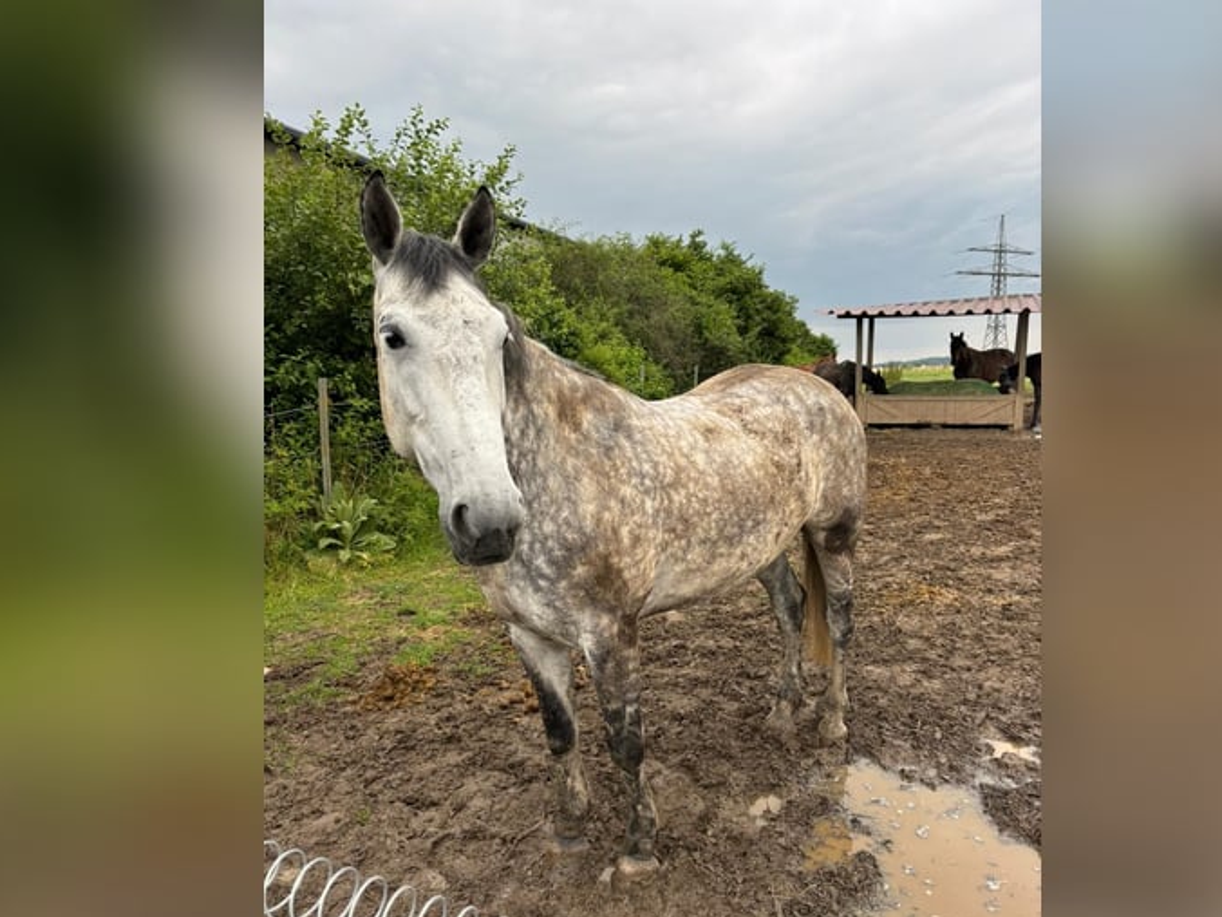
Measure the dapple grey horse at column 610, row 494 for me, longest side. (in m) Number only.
2.15

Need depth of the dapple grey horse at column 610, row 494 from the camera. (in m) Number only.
2.49

